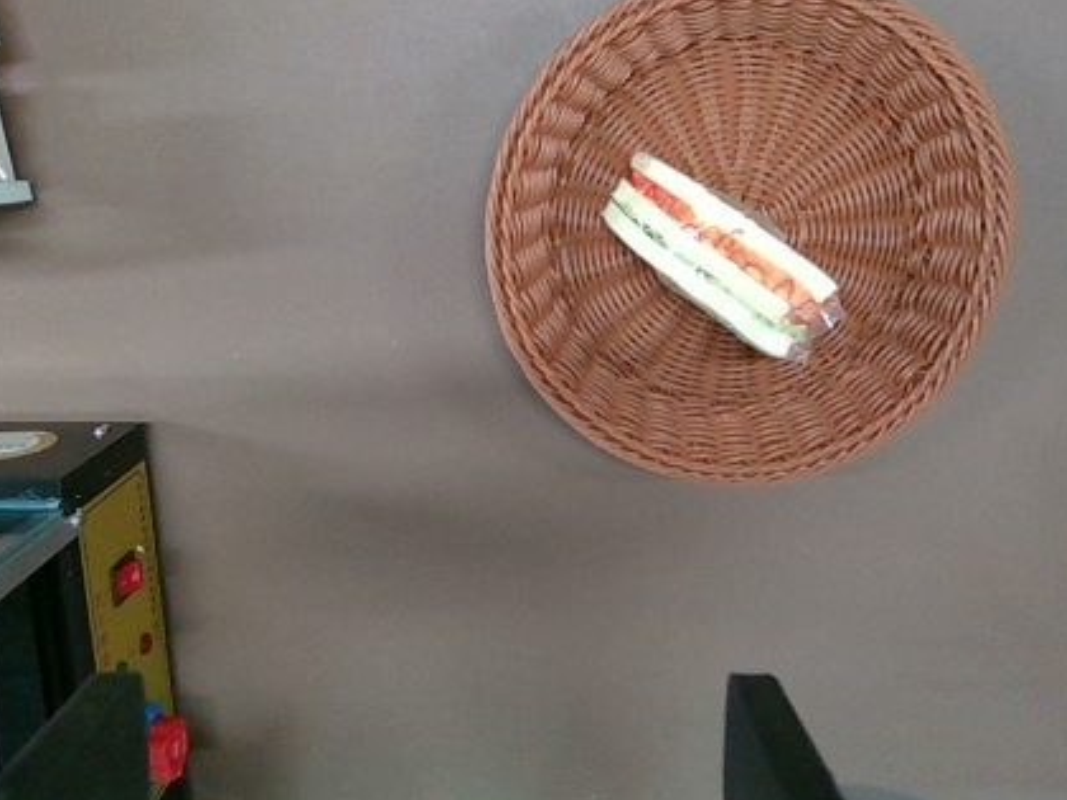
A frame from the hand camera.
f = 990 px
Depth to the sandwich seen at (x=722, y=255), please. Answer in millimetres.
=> ~520 mm.
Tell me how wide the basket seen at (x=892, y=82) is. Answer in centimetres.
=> ~29.2 cm.
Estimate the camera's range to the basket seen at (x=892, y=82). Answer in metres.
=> ~0.553 m.
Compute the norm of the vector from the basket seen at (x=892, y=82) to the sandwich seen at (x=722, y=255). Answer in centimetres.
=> ~14.9 cm.
